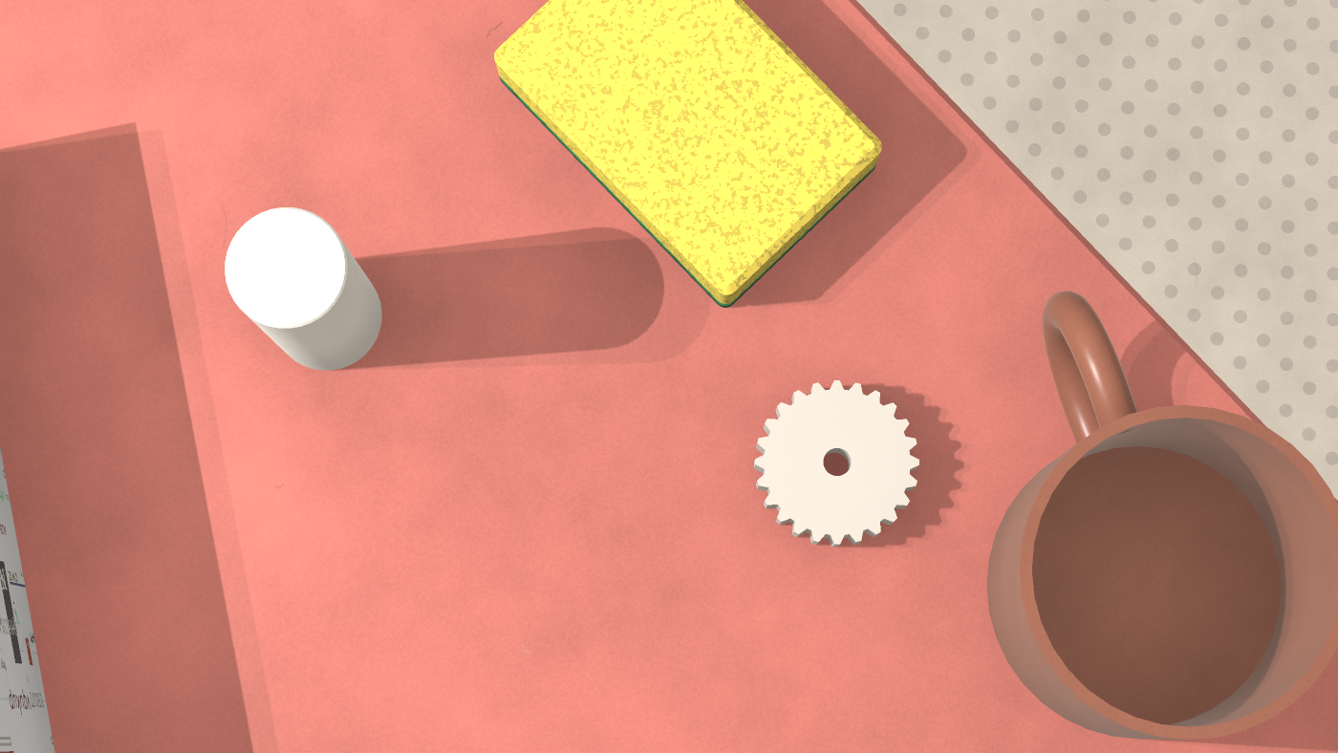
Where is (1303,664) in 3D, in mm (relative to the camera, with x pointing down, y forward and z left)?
(70, 734, -153)

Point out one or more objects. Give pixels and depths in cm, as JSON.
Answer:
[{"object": "mug", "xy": [1162, 559], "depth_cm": 79.9}, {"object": "sponge", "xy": [692, 126], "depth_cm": 79.0}]

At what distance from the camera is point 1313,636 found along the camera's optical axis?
741 millimetres

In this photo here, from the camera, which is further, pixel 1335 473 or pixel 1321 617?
pixel 1335 473

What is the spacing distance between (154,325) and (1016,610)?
244 millimetres

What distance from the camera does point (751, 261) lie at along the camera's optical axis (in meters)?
0.786

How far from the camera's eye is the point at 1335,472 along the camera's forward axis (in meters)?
1.458

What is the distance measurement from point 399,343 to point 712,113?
10.5cm

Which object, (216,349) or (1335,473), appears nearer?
(216,349)

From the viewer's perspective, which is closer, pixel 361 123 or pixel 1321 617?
pixel 1321 617

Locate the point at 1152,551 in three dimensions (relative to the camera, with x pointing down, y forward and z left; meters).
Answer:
(0.046, 0.800, -0.127)

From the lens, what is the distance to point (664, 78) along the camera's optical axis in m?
0.792

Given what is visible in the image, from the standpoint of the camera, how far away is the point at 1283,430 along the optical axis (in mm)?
1460

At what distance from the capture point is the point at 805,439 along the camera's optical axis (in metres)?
0.794

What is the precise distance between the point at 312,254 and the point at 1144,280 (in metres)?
0.806

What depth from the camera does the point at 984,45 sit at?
148.3 cm

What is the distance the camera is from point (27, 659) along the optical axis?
787 mm

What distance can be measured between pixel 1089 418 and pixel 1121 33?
730 millimetres
